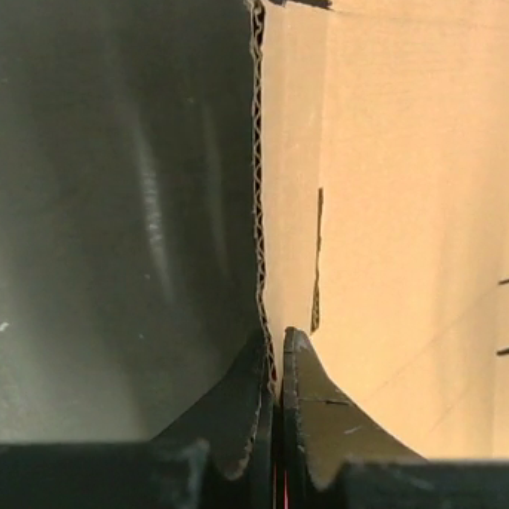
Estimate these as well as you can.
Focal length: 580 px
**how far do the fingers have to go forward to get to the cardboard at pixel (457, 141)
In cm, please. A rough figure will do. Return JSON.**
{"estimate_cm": 19}

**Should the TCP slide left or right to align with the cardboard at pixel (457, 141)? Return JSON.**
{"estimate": "right"}

